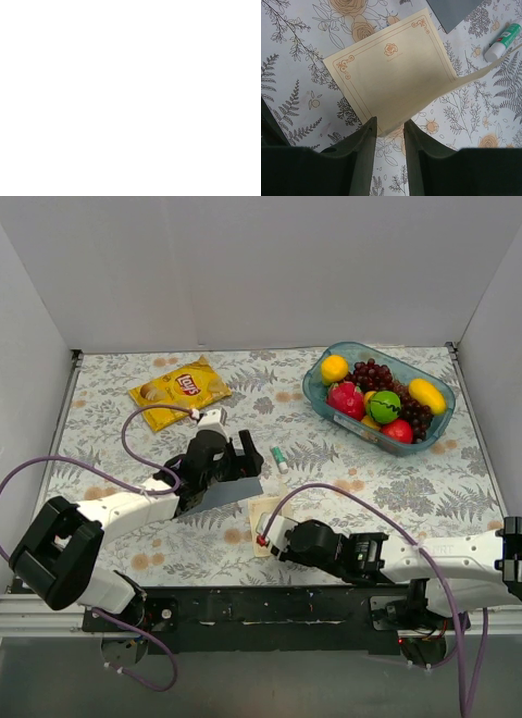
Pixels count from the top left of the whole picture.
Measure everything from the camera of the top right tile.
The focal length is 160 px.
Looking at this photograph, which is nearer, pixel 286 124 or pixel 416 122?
pixel 286 124

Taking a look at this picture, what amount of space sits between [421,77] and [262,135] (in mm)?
179

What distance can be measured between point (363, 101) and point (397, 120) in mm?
47

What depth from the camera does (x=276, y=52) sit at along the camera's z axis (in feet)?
0.485

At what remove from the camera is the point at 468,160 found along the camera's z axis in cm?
3.4

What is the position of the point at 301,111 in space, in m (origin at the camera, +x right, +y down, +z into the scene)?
(-0.090, 0.011, 0.158)

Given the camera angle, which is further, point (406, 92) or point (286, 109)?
point (406, 92)

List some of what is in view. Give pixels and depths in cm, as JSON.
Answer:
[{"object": "letter", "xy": [391, 73], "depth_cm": 19.0}, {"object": "floral tablecloth", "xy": [298, 49], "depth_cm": 15.4}]

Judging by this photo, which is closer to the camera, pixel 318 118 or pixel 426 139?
pixel 426 139

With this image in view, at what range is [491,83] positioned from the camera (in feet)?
0.826

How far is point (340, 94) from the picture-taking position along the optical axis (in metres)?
0.170

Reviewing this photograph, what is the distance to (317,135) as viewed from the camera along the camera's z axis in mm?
164

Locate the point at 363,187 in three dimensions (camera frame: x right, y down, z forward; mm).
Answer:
(-15, 47, 86)

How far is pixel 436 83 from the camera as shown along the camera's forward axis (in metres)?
0.214

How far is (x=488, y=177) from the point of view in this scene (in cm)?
3.0

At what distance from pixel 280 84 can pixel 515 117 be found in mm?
350

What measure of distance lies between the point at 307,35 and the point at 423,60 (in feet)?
0.437

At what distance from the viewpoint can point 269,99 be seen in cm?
14.8
